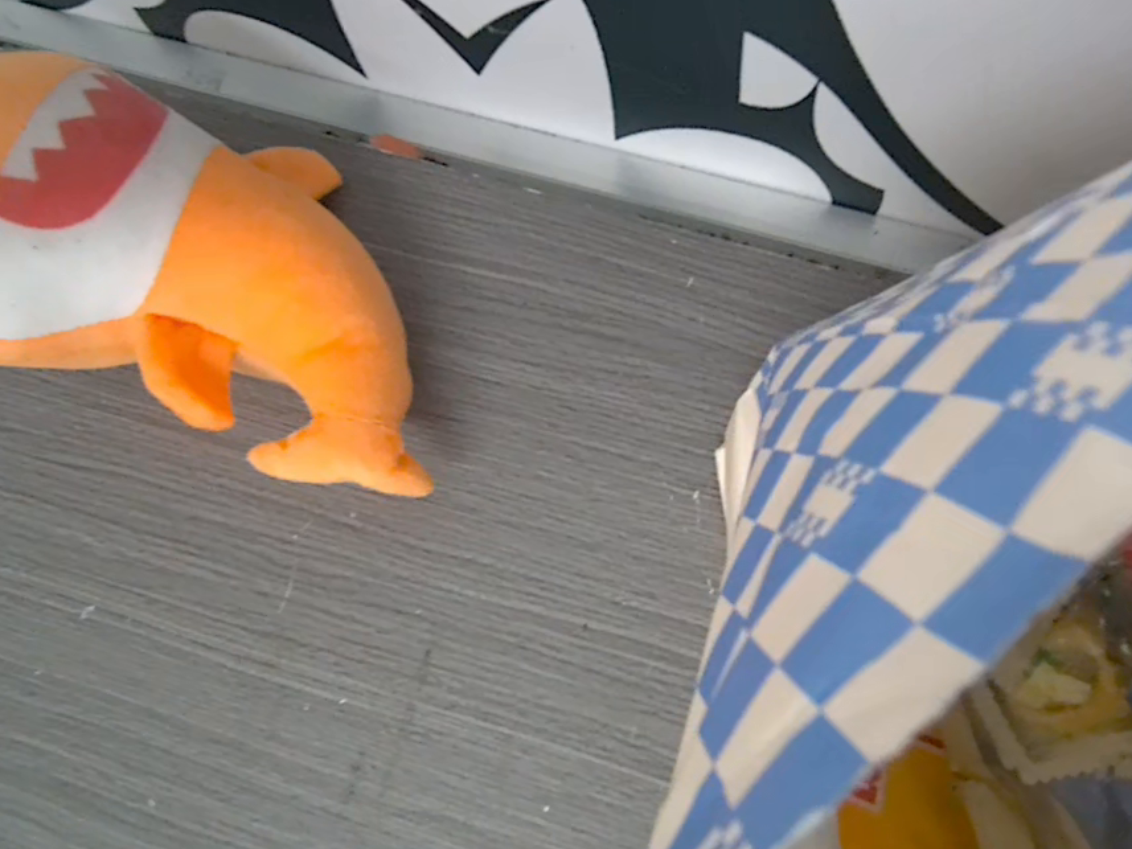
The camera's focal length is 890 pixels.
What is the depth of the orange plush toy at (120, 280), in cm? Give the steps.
Actual span ≈ 8.9 cm
Endpoints: (86, 368), (183, 119)
Apparent span = √((183 - 86)² + (368 - 119)²) = 267 px
Depth = focal length × actual span / apparent span = 890 × 8.9 / 267 = 29.7 cm
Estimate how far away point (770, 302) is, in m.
0.367
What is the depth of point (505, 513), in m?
0.354
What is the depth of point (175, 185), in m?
0.307
